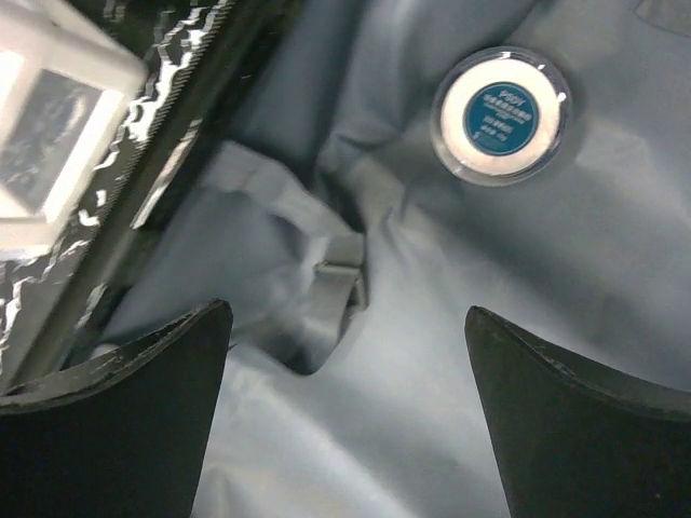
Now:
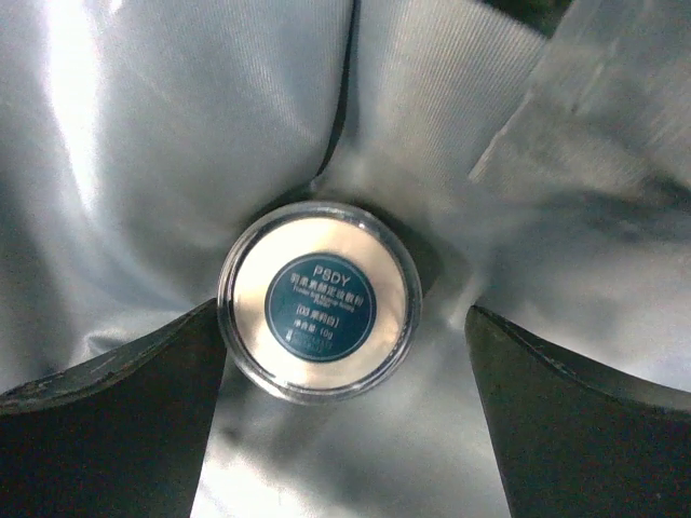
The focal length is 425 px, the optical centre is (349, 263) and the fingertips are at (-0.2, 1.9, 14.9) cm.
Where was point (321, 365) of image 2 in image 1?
[493, 157]
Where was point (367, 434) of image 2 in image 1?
[519, 213]
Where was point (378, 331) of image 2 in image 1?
[536, 140]
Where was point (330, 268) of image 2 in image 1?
[512, 92]
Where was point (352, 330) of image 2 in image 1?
[519, 136]
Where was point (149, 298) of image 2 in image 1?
[382, 105]
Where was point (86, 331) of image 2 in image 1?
[335, 128]
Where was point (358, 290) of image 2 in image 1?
[529, 110]
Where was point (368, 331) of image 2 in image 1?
[530, 139]
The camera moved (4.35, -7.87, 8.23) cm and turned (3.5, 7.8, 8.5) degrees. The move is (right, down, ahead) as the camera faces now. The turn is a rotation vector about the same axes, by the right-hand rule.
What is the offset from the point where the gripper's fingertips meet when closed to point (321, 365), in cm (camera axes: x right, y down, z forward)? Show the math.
In image 1: (493, 157)
Lens distortion: small
Corrected for the turn = (493, 157) rotated by (-3.5, -7.8, -8.5) degrees = (415, 172)
Parallax in y = 172 − 365 = -193 px
Pixels from centre = 172 − 263 = -91 px
Depth = (focal length × move down − pixels from centre × move ahead) ÷ parallax = (425 × (-7.87) − (-91) × 8.23) ÷ (-193) = (-3344.75 − (-748.93)) ÷ (-193) = -2595.82 ÷ (-193) = 13.4 cm
Right of the camera = (x − centre x) × depth ÷ focal length = (321 − 349) × 13.4 ÷ 425 = -0.9 cm
Down from the camera = (y − centre y) × depth ÷ focal length = (365 − 263) × 13.4 ÷ 425 = 3.2 cm
Offset = (right, down, depth) − fingertips = (-0.9, 3.2, 13.4) − (-0.2, 1.9, 14.9) = (-0.7, 1.3, -1.5) cm
Between the fingers? yes
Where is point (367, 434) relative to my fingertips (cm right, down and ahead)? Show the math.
In image 1: (519, 213)
Lens distortion: small
Corrected for the turn = (519, 213) rotated by (-3.5, -7.8, -8.5) degrees = (447, 221)
Parallax in y = 221 − 434 = -213 px
Pixels from centre = 221 − 263 = -42 px
Depth = (focal length × move down − pixels from centre × move ahead) ÷ parallax = (425 × (-7.87) − (-42) × 8.23) ÷ (-213) = (-3344.75 − (-345.66)) ÷ (-213) = -2999.09 ÷ (-213) = 14.1 cm
Right of the camera = (x − centre x) × depth ÷ focal length = (367 − 349) × 14.1 ÷ 425 = 0.6 cm
Down from the camera = (y − centre y) × depth ÷ focal length = (434 − 263) × 14.1 ÷ 425 = 5.7 cm
Offset = (right, down, depth) − fingertips = (0.6, 5.7, 14.1) − (-0.2, 1.9, 14.9) = (0.8, 3.8, -0.8) cm
Between the fingers? maybe
